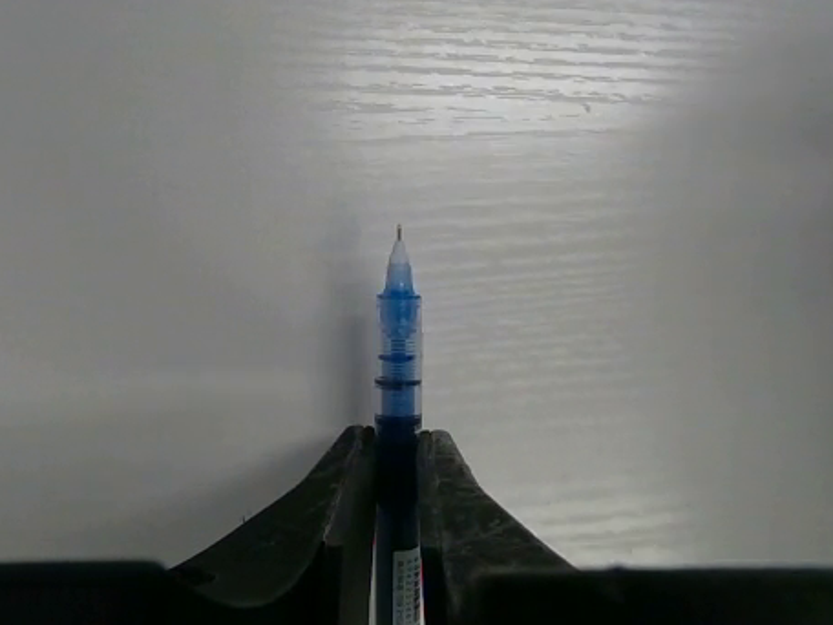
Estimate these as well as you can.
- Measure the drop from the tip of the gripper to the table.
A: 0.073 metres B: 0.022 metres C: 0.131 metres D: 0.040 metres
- B
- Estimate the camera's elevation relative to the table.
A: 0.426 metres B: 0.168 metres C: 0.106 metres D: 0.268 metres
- B
